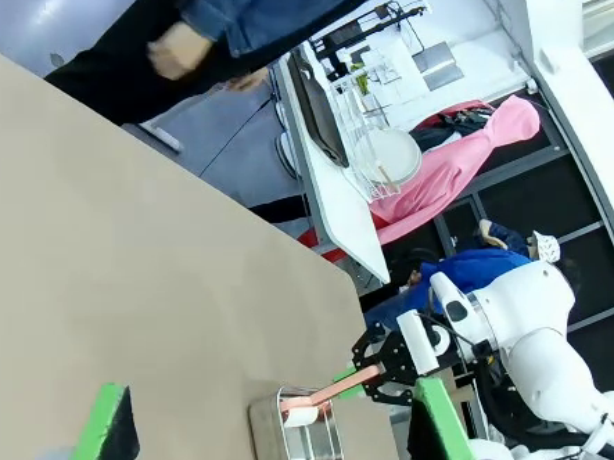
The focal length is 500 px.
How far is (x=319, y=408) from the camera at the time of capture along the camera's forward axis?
0.73 m

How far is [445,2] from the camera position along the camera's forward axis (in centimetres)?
469.7

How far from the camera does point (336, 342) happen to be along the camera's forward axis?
104.5cm

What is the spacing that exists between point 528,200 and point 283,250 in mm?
4012

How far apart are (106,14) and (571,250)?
3971 millimetres

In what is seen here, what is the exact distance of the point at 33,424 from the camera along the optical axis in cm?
34.9

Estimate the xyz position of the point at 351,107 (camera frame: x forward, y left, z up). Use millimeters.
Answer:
(2063, -189, 513)

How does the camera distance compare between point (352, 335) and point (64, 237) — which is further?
point (352, 335)

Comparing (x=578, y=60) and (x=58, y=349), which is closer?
(x=58, y=349)

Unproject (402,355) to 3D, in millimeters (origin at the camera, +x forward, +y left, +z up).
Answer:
(646, -128, -165)

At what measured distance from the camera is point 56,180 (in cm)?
48.6

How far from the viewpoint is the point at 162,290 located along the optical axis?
587mm

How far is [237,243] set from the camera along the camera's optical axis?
81.9cm

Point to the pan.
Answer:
[295,434]

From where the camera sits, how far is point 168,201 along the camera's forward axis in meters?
0.68

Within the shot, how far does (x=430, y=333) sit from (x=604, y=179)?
402.9cm

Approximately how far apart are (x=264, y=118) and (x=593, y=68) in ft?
10.31

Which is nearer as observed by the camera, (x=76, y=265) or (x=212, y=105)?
(x=76, y=265)

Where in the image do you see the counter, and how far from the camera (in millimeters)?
(33, 262), 421 millimeters
